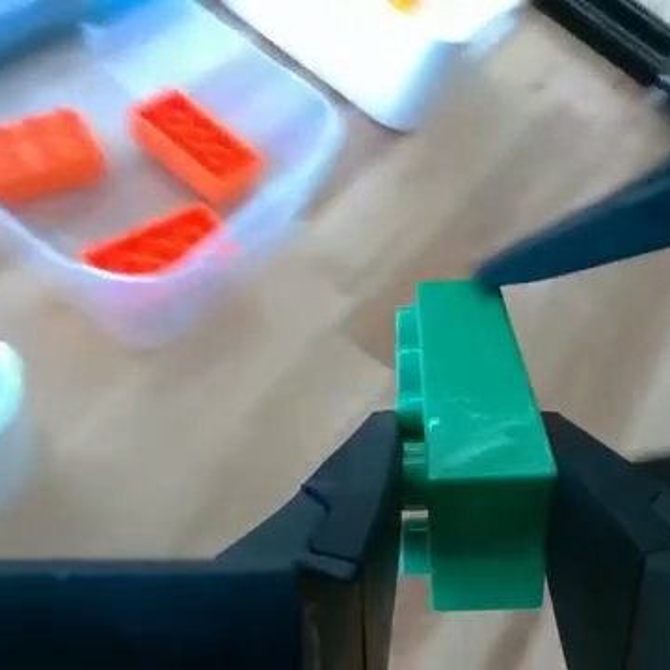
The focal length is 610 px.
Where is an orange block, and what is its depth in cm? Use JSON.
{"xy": [23, 159], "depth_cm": 29.1}
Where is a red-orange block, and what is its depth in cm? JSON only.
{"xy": [142, 252], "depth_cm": 28.7}
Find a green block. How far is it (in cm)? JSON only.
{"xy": [477, 473], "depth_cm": 8.6}
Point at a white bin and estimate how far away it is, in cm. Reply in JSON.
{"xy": [155, 47], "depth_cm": 37.6}
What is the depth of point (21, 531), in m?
0.24
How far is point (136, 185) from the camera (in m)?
0.33
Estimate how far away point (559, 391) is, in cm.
35.5
